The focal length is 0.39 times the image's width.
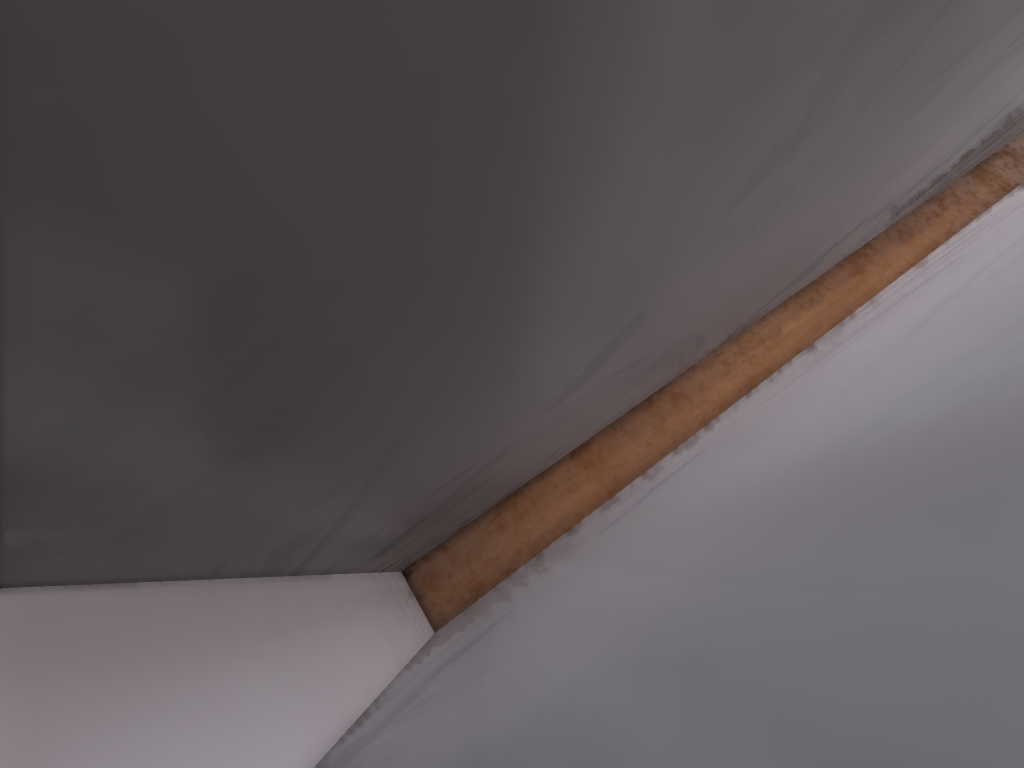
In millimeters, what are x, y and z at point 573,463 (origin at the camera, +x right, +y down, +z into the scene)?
(168, 218, 1159)

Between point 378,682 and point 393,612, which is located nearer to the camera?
point 378,682

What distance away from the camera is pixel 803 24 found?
21.9 centimetres

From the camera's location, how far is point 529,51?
0.14 meters

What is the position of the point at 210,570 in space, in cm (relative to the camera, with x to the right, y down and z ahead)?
(-23.0, 14.2, 32.4)

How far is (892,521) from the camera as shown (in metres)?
0.08

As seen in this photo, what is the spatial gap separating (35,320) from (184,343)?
1.45 inches

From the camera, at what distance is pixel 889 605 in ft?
0.20

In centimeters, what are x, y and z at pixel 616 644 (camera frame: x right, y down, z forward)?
(3.0, 7.6, 12.3)

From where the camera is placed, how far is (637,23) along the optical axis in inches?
6.13

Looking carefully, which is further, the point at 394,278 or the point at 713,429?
the point at 713,429

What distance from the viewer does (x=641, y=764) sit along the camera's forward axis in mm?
68

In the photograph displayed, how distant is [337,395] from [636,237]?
0.749 ft

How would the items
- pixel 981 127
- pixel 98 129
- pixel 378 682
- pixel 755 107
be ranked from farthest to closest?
1. pixel 981 127
2. pixel 378 682
3. pixel 755 107
4. pixel 98 129

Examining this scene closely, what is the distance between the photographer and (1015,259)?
0.25 metres

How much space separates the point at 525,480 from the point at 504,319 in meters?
0.84

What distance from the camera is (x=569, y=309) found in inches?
13.29

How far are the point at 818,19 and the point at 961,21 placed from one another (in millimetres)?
265

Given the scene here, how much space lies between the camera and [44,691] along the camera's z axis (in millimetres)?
187

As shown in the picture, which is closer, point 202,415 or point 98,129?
point 98,129

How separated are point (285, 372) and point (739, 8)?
0.25 m

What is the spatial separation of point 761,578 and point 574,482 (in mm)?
1069

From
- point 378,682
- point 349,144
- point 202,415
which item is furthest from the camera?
point 378,682
